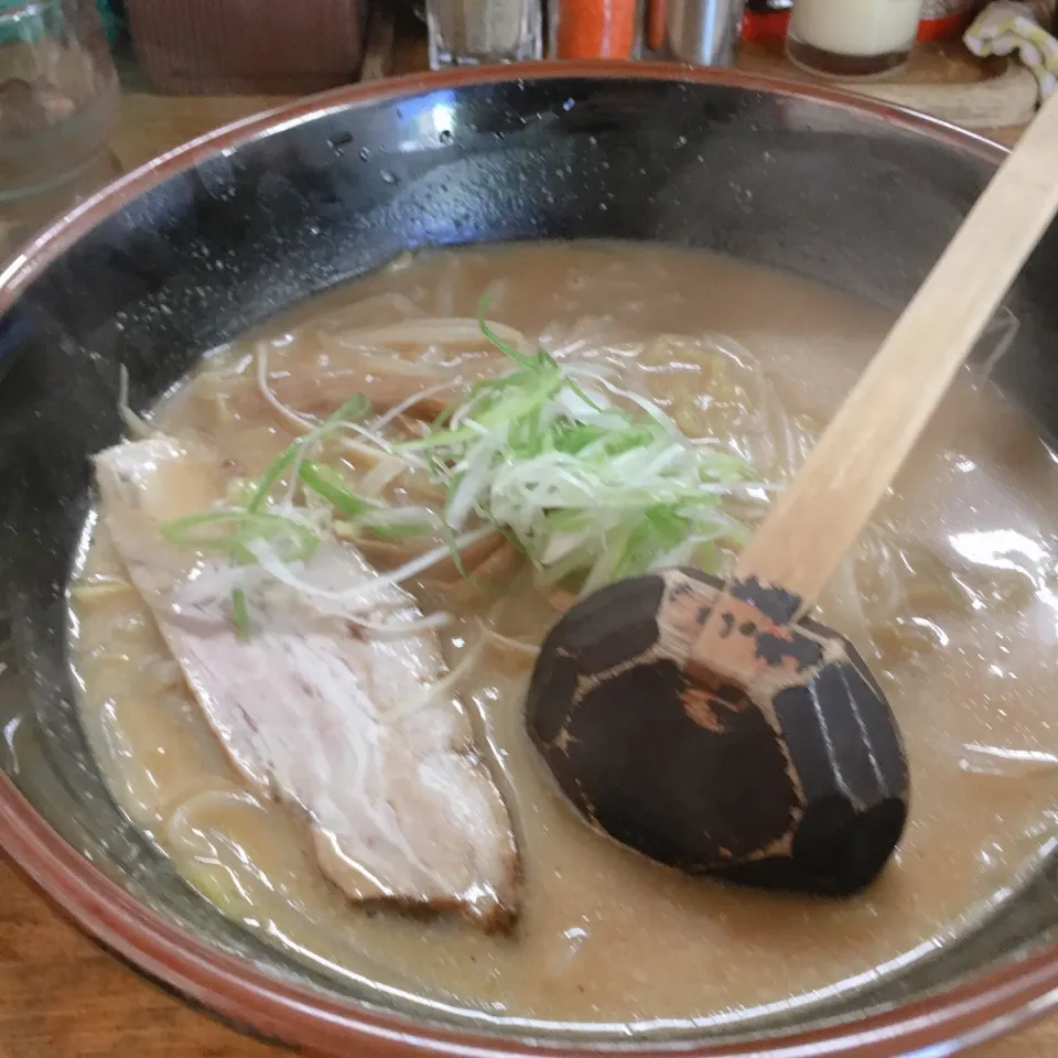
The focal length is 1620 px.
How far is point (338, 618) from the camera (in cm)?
28.5
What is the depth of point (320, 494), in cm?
29.9
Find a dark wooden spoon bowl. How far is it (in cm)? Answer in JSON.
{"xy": [722, 738], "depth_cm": 24.3}
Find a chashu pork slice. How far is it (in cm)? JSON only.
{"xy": [321, 700], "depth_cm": 27.5}
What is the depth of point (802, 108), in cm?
33.3
